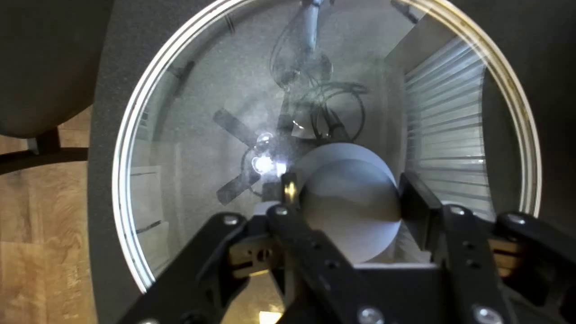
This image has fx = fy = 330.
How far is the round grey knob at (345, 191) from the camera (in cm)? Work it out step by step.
Actual span ≈ 6.2 cm
Opposite edges: (318, 147), (382, 251)
Span in the image = sqrt((382 - 318)^2 + (251 - 147)^2) = 122 px
Distance = focal length * actual span / span in the image = 330 * 6.2 / 122 = 16.8 cm
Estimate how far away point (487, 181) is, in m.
0.225
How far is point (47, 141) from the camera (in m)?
0.628
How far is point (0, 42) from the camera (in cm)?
50.2
